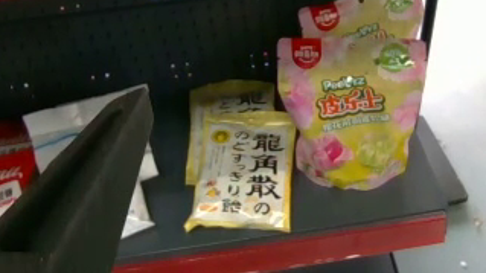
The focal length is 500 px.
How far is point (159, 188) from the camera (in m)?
0.679
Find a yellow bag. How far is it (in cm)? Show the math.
Location: (250, 171)
Opposite edges: (201, 170), (291, 174)
Apparent size = sqrt((291 - 201)^2 + (174 - 170)^2) = 90 px
Real size: about 12.0 cm
Depth = focal length * real size / apparent size = 500 * 12.0 / 90 = 66.7 cm
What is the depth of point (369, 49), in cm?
58.7
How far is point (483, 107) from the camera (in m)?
1.481
